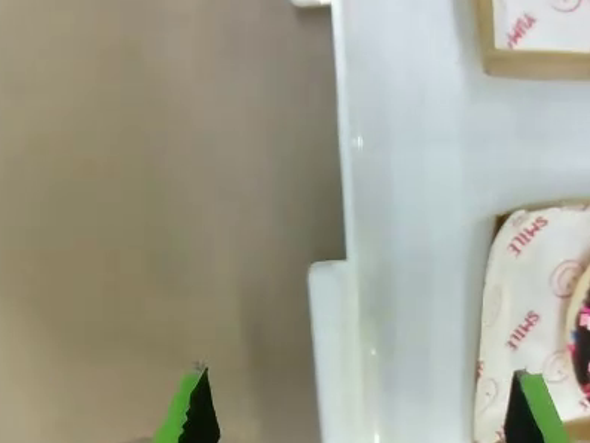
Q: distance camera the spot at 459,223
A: 21.5 centimetres
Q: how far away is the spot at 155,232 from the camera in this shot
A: 23.5 centimetres
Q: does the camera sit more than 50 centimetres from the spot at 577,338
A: Nope
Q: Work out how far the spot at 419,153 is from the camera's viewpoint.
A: 21.0 centimetres
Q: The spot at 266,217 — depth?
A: 22.9 centimetres
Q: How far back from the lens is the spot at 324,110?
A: 21.7 centimetres
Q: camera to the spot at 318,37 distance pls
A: 21.0 centimetres
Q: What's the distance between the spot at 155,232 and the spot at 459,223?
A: 13.2 centimetres
